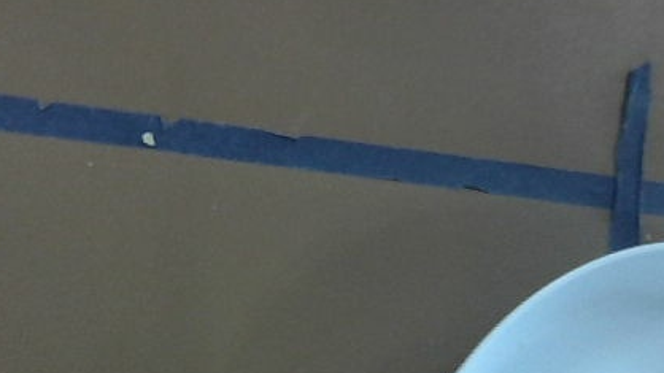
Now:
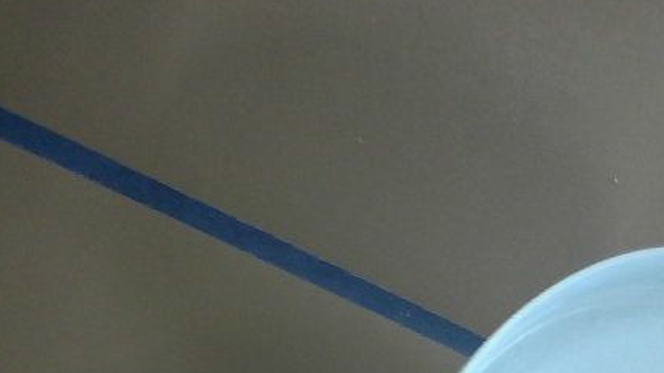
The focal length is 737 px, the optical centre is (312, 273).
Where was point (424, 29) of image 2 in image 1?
out of view
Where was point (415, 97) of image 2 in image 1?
out of view
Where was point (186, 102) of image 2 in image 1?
out of view
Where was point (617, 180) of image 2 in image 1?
out of view
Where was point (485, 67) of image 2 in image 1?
out of view
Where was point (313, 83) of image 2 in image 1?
out of view
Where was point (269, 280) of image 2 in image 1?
out of view
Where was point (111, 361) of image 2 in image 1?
out of view
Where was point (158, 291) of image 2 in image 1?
out of view
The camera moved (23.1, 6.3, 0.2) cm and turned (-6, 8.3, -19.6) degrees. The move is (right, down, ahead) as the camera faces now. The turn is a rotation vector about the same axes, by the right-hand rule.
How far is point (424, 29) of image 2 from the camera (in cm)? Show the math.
Match in image 1: out of view, so can't triangulate
Estimated depth ≈ 28.5 cm
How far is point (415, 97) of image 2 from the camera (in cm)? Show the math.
Match in image 1: out of view, so can't triangulate
Estimated depth ≈ 28.6 cm
